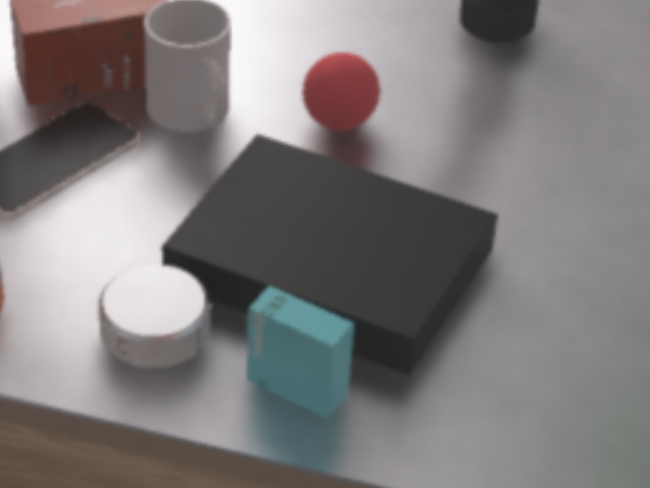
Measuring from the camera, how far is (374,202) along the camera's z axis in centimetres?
143.9

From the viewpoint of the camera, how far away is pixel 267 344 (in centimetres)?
130.3

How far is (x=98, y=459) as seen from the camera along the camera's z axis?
2.079 m

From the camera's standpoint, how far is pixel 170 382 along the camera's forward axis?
4.384 ft

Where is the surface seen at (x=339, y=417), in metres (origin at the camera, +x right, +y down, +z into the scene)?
(0.011, 0.127, 1.319)

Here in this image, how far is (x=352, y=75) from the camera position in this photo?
60.02 inches

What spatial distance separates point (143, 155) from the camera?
1.533 meters

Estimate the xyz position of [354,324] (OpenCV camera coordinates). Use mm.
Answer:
(22, 60, 1346)

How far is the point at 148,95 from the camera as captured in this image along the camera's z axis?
1.563 m

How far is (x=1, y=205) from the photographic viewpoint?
1465 mm
